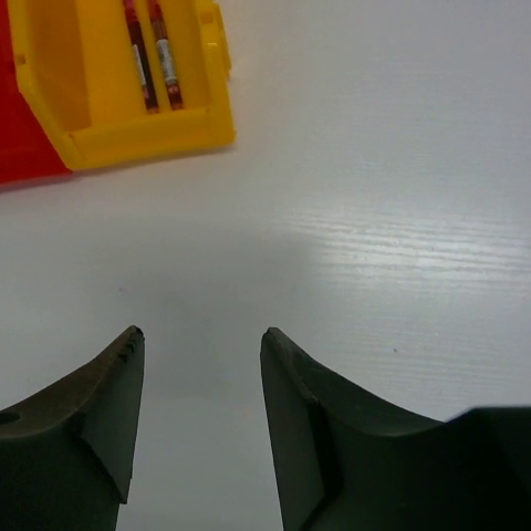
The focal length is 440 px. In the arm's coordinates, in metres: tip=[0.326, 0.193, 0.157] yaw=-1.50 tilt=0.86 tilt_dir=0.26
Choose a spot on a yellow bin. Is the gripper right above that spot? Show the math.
Yellow bin: at (75, 63)
Where the gripper would land: (254, 299)
Error right in the image ≈ -0.124 m
Error up in the image ≈ 0.172 m
Image right, in the arm's axes = (cos(yaw), sin(yaw)) = (cos(-1.50), sin(-1.50)) = (0.071, -0.997)
Image up, in the arm's axes = (-sin(yaw), cos(yaw)) = (0.997, 0.071)
Move = error right × image right + error up × image up = -0.124 × (0.071, -0.997) + 0.172 × (0.997, 0.071) = (0.163, 0.136) m
New position = tip + move = (0.326, 0.193) + (0.163, 0.136) = (0.489, 0.329) m
Distance to move = √(0.163² + 0.136²) = 0.212 m
Lined up (within 0.02 m)? 0.212 ≥ 0.02, so no
